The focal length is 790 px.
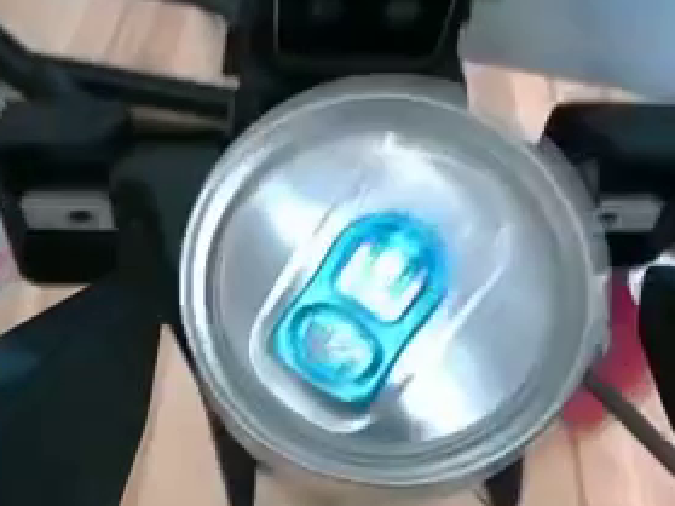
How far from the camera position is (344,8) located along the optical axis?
0.18 meters

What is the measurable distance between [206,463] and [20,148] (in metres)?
0.32

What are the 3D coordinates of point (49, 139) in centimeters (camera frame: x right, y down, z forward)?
(-6.6, -2.6, 18.1)

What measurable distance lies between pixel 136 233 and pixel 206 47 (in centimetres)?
52.5

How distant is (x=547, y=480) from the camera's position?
50.9 centimetres

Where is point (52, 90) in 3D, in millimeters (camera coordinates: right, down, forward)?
(-198, -113, 543)

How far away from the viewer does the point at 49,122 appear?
0.610 ft

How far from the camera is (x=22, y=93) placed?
1.773 ft

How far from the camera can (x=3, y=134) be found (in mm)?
181

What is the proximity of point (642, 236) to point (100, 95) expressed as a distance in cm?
48.6

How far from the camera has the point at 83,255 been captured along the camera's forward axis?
214 mm

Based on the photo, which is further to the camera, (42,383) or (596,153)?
(596,153)

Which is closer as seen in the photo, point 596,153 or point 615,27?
point 596,153

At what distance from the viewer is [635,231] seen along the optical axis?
212mm

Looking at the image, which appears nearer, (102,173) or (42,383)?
(42,383)

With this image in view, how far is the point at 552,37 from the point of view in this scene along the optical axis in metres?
2.30

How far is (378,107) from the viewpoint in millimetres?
106

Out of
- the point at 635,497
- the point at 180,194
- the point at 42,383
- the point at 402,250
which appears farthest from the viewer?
the point at 635,497

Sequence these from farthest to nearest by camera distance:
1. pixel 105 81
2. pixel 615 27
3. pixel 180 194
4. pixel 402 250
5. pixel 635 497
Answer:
1. pixel 615 27
2. pixel 105 81
3. pixel 635 497
4. pixel 180 194
5. pixel 402 250

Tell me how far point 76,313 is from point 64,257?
0.430ft

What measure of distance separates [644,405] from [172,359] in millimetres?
312

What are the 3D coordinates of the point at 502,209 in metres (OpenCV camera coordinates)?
(0.022, -0.006, 0.105)

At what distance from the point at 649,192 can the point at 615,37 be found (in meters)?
2.40
